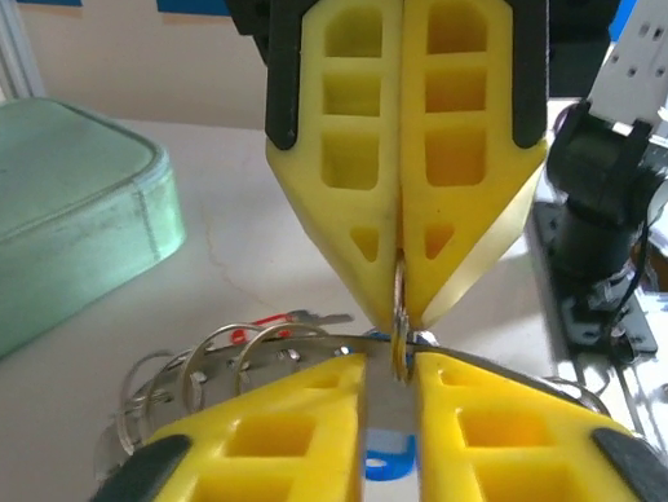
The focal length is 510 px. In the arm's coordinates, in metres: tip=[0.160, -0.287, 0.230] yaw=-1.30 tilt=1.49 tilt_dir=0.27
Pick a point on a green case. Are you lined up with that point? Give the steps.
Green case: at (58, 206)
Spot straight below the gripper: (390, 380)
Offset right in the image ≈ -0.236 m
Offset up in the image ≈ 0.244 m
Image right, in the arm's axes = (cos(yaw), sin(yaw)) = (cos(-1.30), sin(-1.30)) = (0.267, -0.964)
Image up, in the arm's axes = (-sin(yaw), cos(yaw)) = (0.964, 0.267)
Move = offset right × image right + offset up × image up = -0.236 × (0.267, -0.964) + 0.244 × (0.964, 0.267) = (0.172, 0.293) m
Goal = tip + move = (0.160, -0.287) + (0.172, 0.293) = (0.332, 0.006) m
Distance to move = √(0.172² + 0.293²) = 0.340 m
Lined up (within 0.02 m)? 0.340 ≥ 0.02, so no
